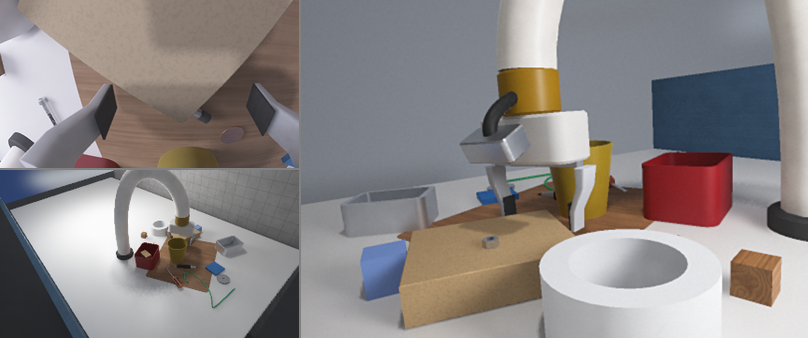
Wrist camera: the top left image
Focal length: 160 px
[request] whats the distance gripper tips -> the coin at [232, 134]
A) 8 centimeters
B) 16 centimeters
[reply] A) 8 centimeters
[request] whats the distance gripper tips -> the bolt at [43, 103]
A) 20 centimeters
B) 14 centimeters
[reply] B) 14 centimeters
